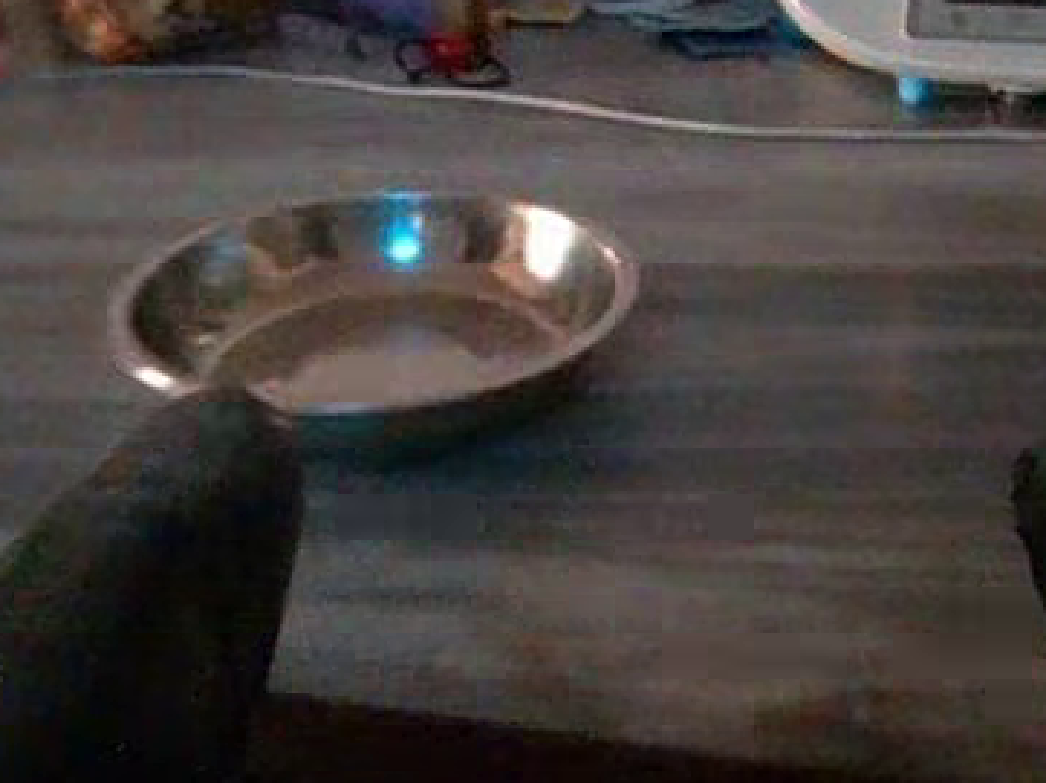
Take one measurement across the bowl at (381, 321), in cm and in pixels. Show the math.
Actual span ≈ 13.0 cm
Edges: (117, 357), (633, 288)
Span in the image = sqrt((633 - 117)^2 + (357 - 288)^2) = 521 px
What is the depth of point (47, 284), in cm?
37.5
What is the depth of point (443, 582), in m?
0.25
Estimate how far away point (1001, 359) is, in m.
0.33
